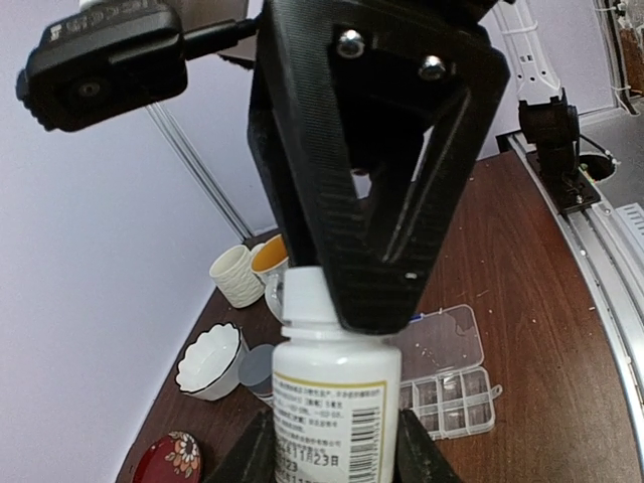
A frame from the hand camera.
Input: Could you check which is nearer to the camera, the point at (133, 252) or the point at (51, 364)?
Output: The point at (51, 364).
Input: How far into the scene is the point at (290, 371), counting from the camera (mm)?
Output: 74 millimeters.
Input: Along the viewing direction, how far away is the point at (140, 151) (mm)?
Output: 703 millimeters.
